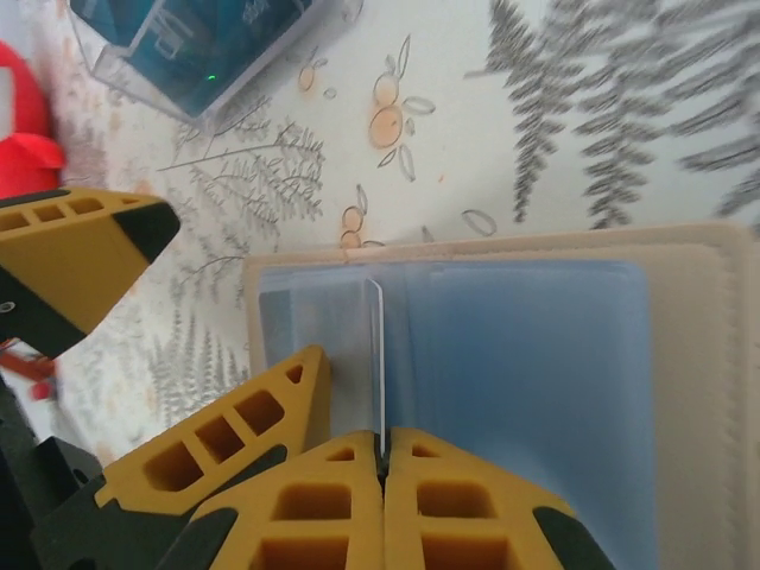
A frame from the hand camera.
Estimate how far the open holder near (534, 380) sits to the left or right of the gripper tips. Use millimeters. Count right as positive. 32
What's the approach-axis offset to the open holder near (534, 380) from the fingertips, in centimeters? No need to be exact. 1
